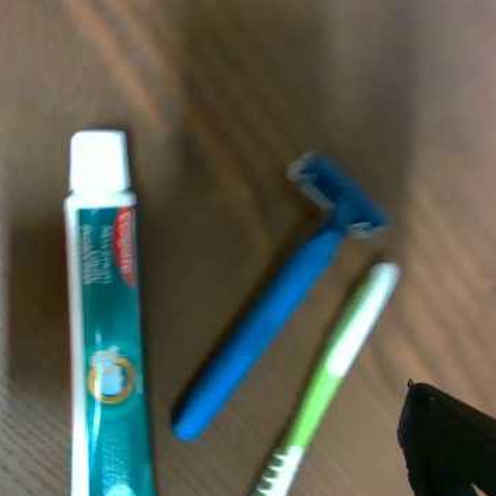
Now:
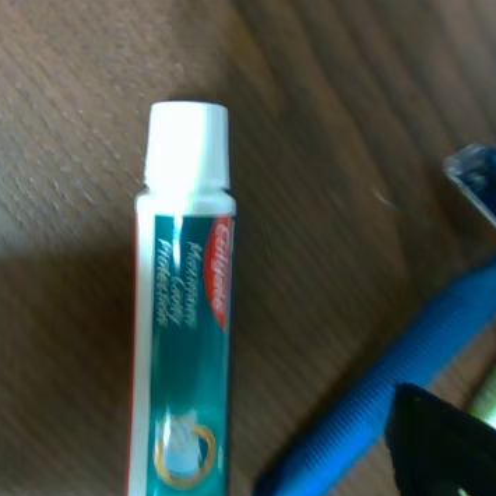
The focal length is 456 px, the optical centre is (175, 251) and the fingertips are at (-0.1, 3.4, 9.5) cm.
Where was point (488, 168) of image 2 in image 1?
[316, 166]
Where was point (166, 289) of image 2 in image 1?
[89, 259]
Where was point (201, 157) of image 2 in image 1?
[109, 168]
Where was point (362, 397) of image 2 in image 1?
[241, 333]
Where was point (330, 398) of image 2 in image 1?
[221, 341]
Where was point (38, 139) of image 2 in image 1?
out of view
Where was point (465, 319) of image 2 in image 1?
[305, 272]
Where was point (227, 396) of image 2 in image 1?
[141, 337]
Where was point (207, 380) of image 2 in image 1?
[125, 324]
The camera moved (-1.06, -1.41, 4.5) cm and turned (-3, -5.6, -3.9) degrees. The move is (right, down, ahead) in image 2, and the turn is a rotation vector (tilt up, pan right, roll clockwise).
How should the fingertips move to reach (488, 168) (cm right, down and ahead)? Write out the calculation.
Same point in image 1: (316, 166)
Lens distortion: small
Corrected for the turn = (316, 166) rotated by (3, 5.6, 3.9) degrees = (375, 149)
Shift in x = 375 - 488 = -113 px
Pixels from centre = 375 - 175 = 200 px
Depth = (focal length * move right - pixels from centre * move ahead) / shift = (456 * (-1.06) - 200 * 4.5) / (-113) = (-483.36 - 900) / (-113) = -1383.36 / (-113) = 12.2 cm
Right of the camera = (x - centre x) * depth / focal length = (488 - 175) * 12.2 / 456 = 8.4 cm
Down from the camera = (y - centre y) * depth / focal length = (168 - 251) * 12.2 / 456 = -2.2 cm
From the fingertips = (right, down, depth) - fingertips = (8.4, -2.2, 12.2) - (-0.1, 3.4, 9.5) = (8.5, -5.6, 2.7) cm
Would closing now pinch that exact spot? no
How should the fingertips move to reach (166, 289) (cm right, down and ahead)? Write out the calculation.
Same point in image 1: (89, 259)
Lens distortion: small
Corrected for the turn = (89, 259) rotated by (3, 5.6, 3.9) degrees = (135, 231)
Shift in y = 231 - 289 = -58 px
Pixels from centre = 231 - 251 = -20 px
Depth = (focal length * move down - pixels from centre * move ahead) / shift = (456 * (-1.41) - (-20) * 4.5) / (-58) = (-642.96 - (-90)) / (-58) = -552.96 / (-58) = 9.5 cm
Right of the camera = (x - centre x) * depth / focal length = (166 - 175) * 9.5 / 456 = -0.2 cm
Down from the camera = (y - centre y) * depth / focal length = (289 - 251) * 9.5 / 456 = 0.8 cm
From the fingertips = (right, down, depth) - fingertips = (-0.2, 0.8, 9.5) - (-0.1, 3.4, 9.5) = (-0.1, -2.6, 0.0) cm
Would closing now pinch that exact spot? no
